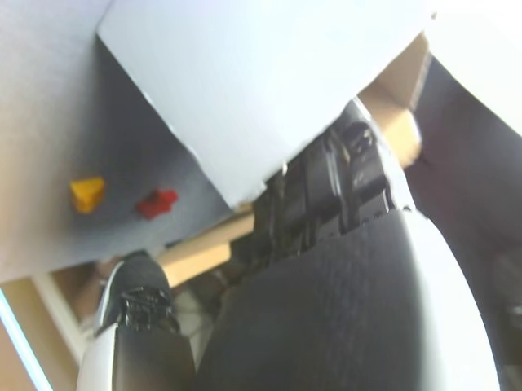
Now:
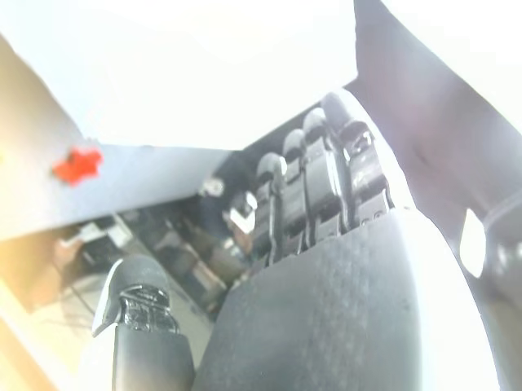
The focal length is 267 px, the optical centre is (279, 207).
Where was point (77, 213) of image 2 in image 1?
[145, 242]
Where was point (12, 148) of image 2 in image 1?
[112, 189]
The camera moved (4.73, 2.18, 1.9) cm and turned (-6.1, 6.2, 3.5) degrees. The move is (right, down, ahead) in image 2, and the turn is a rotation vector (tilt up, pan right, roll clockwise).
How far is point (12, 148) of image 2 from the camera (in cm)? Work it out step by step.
Same point in image 1: (112, 189)
Lens distortion: too large to triangulate
Depth ≈ 28.3 cm
